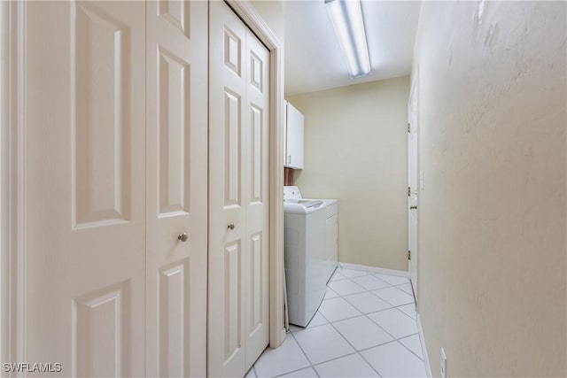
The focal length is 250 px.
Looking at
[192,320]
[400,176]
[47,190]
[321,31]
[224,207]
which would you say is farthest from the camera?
[400,176]

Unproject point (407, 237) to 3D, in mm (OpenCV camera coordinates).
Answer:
(1418, 559, 2824)

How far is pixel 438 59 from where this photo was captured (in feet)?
3.90

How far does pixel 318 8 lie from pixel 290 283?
2.05 meters

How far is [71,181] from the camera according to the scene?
63 cm

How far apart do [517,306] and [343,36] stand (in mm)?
2137

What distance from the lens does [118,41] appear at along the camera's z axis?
2.42 feet

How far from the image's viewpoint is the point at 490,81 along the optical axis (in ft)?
1.97

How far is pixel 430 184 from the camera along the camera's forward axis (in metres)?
1.42

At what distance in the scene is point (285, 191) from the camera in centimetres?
301

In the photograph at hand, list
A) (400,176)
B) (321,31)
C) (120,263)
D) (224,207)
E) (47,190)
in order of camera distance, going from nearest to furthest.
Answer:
(47,190), (120,263), (224,207), (321,31), (400,176)

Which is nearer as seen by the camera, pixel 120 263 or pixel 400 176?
pixel 120 263

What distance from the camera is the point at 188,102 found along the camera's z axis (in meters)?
0.98

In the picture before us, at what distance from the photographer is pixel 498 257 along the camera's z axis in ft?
1.83

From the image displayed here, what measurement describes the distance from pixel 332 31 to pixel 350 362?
241cm

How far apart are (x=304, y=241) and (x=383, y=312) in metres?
0.95

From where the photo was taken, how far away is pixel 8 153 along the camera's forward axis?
52cm

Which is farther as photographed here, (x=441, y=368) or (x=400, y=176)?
(x=400, y=176)

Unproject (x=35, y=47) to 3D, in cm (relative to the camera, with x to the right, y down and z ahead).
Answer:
(-56, -32, 56)

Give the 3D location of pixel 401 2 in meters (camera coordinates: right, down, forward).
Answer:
(0.84, -1.32, 1.74)

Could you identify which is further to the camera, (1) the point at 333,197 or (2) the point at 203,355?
(1) the point at 333,197

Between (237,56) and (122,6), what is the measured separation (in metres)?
0.62

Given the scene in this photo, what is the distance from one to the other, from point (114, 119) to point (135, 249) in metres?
0.40
